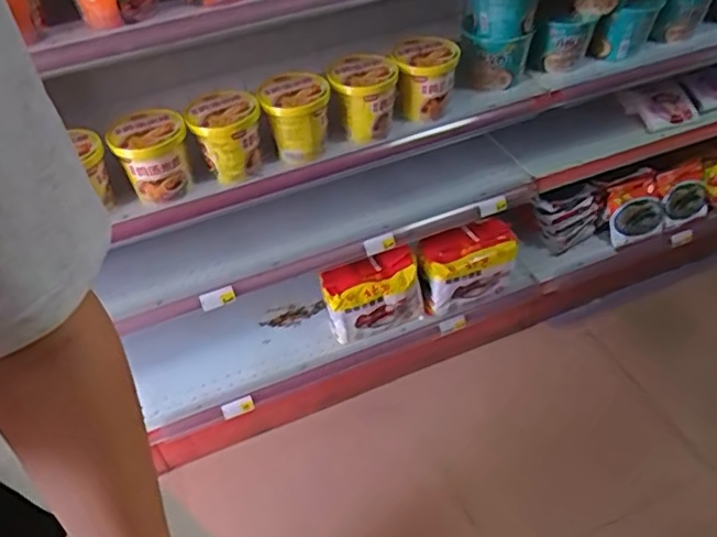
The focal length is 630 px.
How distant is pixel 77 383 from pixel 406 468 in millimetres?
1214

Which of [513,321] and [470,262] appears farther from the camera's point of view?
[513,321]

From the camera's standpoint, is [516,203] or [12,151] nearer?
[12,151]

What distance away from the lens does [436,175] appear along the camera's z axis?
1329 millimetres

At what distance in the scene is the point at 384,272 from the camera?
1.247 metres

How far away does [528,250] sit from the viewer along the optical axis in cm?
140.1

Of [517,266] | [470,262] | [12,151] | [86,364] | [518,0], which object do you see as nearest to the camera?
[12,151]

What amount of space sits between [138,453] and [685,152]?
4.684 feet

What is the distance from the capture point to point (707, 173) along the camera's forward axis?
1.413 metres

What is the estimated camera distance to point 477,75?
3.750ft

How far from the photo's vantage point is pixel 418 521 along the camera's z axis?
53.68 inches

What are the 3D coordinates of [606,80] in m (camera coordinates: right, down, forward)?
(0.424, -0.321, 1.075)

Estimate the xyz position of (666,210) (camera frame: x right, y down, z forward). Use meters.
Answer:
(0.692, -0.129, 1.408)

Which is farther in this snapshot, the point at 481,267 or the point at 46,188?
the point at 481,267

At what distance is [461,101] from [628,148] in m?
0.470

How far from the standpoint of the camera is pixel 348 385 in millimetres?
1295

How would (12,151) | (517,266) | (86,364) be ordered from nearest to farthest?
(12,151), (86,364), (517,266)

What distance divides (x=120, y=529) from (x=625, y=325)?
51.16 inches

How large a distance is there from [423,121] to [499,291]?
0.433 meters

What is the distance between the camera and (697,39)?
127.8 cm

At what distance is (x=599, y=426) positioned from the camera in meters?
1.386

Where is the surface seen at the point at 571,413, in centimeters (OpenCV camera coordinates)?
(48.2, 32.7, 142.3)

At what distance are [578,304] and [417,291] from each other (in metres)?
0.424
